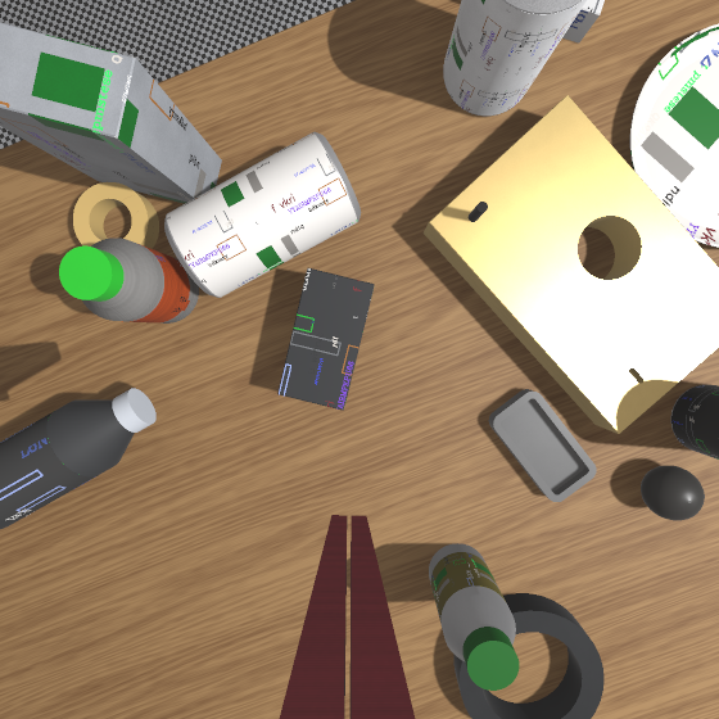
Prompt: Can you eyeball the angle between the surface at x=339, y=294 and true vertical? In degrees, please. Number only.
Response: 90

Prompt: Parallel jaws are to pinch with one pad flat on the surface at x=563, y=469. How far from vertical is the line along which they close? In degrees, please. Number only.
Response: 0

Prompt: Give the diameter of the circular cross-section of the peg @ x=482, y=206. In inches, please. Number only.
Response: 0.3

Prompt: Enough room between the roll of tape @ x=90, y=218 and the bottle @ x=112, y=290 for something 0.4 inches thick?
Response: no

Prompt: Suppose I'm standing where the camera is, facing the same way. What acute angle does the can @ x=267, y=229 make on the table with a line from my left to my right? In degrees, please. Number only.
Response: 28

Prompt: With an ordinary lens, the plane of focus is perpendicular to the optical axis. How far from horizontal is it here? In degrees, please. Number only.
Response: 3

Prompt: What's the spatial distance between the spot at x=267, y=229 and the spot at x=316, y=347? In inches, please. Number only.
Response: 3.4

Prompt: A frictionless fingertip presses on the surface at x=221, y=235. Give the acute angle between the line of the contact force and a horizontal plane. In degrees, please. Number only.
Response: 79

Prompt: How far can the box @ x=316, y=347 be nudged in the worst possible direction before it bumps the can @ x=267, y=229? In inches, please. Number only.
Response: 0.5

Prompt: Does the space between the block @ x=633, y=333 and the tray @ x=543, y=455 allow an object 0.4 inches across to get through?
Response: yes

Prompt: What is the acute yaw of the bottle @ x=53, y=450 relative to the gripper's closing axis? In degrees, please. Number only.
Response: 30

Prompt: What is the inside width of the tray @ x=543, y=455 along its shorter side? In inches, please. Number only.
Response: 1.3

